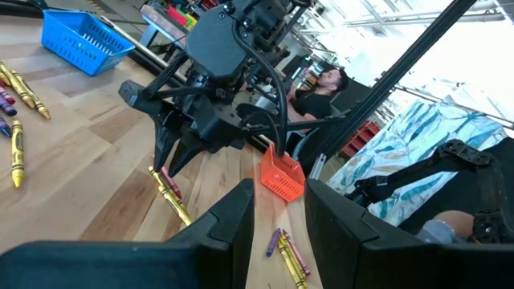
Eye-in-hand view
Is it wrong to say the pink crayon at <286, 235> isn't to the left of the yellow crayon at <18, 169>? no
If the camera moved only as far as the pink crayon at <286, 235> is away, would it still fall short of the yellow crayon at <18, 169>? no
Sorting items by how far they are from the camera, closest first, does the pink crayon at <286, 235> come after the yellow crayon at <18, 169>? yes
